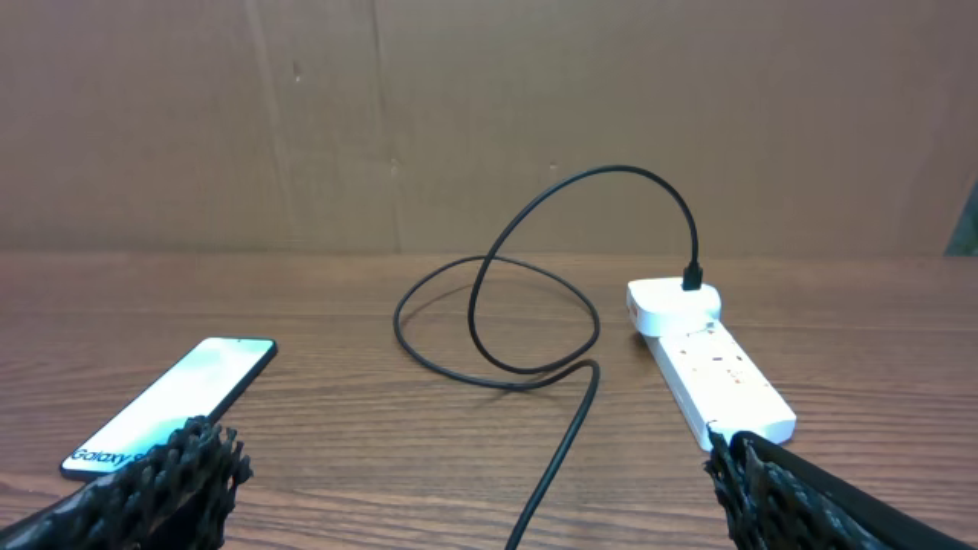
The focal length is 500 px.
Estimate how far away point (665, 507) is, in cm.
28.8
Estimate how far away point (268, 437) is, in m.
0.35
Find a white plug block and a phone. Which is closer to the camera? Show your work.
White plug block: at (728, 399), depth ≈ 33.5 cm
Phone: at (202, 384), depth ≈ 39.6 cm
Depths: 33.5 < 39.6
Closer to the camera: white plug block
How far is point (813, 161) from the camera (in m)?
0.54
